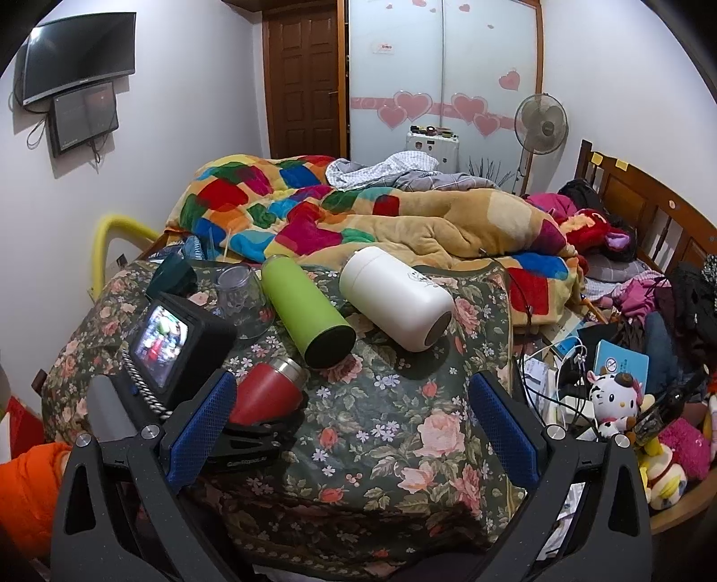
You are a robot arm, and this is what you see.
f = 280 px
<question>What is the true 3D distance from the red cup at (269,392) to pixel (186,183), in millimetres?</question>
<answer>Looks like 1940 mm.</answer>
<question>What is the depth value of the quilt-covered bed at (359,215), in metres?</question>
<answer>It's roughly 0.78 m from the lens.</answer>
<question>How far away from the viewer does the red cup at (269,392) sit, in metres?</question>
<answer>Approximately 0.24 m.</answer>
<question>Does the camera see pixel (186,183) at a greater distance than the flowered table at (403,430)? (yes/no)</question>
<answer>yes</answer>
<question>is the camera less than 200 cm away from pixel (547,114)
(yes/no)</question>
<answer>yes</answer>
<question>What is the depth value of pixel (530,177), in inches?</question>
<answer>The depth is 69 in.</answer>
